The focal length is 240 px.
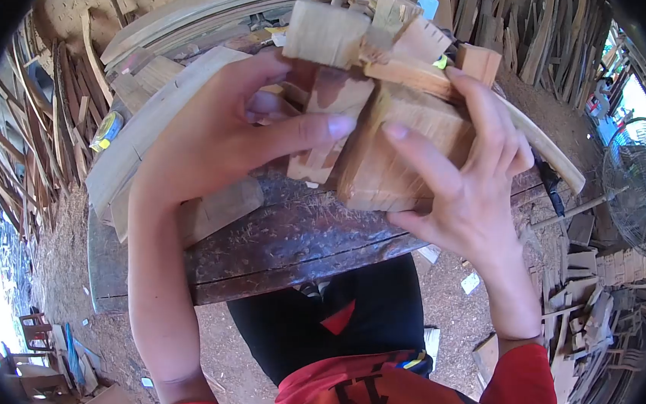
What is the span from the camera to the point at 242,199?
0.22 metres

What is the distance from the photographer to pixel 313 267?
23.9 centimetres

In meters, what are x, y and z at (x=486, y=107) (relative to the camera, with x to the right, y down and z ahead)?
(0.095, -0.057, 0.105)

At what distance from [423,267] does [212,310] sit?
42.41 inches

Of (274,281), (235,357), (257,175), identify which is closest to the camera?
(274,281)

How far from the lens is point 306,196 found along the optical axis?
9.92 inches

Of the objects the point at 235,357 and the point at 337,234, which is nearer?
the point at 337,234

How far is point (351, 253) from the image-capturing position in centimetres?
24.7

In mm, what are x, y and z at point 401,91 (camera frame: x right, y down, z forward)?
(46, -65, 122)

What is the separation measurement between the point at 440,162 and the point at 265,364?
56.0 cm

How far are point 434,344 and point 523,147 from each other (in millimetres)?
1184

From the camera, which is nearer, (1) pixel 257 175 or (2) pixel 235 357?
(1) pixel 257 175

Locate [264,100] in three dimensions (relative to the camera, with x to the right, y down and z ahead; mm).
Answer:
(-47, -82, 171)

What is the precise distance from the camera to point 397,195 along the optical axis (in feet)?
0.64

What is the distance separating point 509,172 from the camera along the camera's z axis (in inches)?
5.24

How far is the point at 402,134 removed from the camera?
0.12m

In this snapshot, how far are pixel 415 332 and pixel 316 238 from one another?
40.9 centimetres

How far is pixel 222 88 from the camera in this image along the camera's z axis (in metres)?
0.11

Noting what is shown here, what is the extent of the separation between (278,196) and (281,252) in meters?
0.06

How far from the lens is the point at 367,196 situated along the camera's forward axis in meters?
0.19

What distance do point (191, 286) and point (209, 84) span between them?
203 mm

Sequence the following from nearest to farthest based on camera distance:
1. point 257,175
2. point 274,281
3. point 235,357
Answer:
1. point 274,281
2. point 257,175
3. point 235,357
